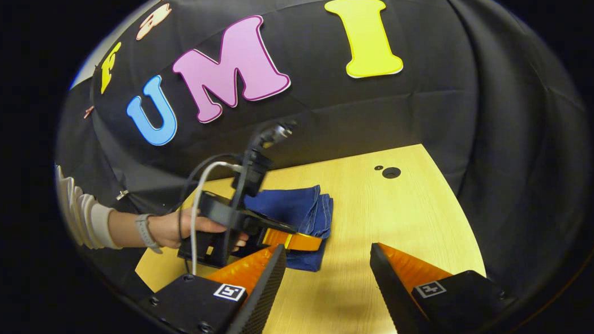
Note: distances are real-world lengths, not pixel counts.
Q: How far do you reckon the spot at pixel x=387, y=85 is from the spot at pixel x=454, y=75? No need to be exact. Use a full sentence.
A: Measured point to point, the spot at pixel x=387, y=85 and the spot at pixel x=454, y=75 are 24 centimetres apart.
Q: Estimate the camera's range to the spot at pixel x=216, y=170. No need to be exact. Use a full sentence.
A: Looking through the camera, the spot at pixel x=216, y=170 is about 85 centimetres away.
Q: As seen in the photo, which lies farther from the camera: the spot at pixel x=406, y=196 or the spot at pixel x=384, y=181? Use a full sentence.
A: Of the spot at pixel x=406, y=196 and the spot at pixel x=384, y=181, the more remote from the camera is the spot at pixel x=384, y=181.
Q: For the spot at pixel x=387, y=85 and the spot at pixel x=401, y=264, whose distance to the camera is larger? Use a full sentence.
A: In terms of distance to the camera, between the spot at pixel x=387, y=85 and the spot at pixel x=401, y=264 the larger belongs to the spot at pixel x=387, y=85.
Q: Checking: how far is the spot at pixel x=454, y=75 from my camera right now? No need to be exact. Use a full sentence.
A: Seen from the camera, the spot at pixel x=454, y=75 lies at a depth of 31 centimetres.
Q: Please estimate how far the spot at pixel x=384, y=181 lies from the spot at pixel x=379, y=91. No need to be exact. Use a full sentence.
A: Going straight from the spot at pixel x=384, y=181 to the spot at pixel x=379, y=91 covers 29 centimetres.
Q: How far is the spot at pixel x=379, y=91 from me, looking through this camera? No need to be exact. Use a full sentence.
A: The distance from the camera to the spot at pixel x=379, y=91 is 43 centimetres.
